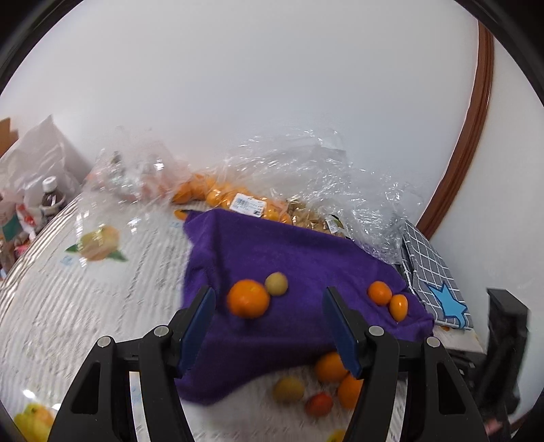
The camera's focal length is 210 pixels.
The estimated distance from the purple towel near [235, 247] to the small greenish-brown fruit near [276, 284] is 9 cm.
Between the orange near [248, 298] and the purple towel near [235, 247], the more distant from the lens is the purple towel.
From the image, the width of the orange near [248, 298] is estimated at 4 cm.
